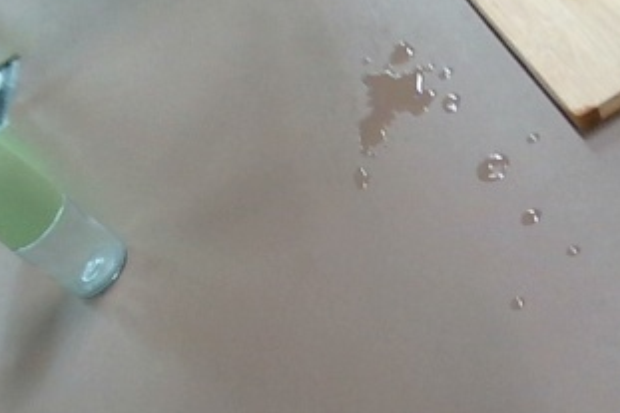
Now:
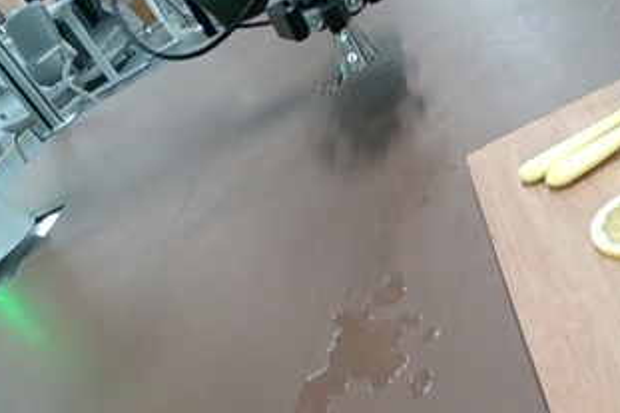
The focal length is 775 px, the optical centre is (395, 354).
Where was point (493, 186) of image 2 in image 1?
out of view
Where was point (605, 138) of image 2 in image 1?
out of view
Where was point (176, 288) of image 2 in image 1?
[199, 92]
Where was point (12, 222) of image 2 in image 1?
out of view
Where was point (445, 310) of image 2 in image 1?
[450, 56]
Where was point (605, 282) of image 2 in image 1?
[566, 11]
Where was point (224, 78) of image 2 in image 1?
out of view
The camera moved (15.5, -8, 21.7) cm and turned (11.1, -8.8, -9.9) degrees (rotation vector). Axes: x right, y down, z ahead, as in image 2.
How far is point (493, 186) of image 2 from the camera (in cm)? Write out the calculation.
Match in image 1: out of view, so can't triangulate
Depth by eye ~ 52.0 cm
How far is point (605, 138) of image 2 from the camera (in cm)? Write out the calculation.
Match in image 1: out of view, so can't triangulate
Depth by eye ~ 47.8 cm
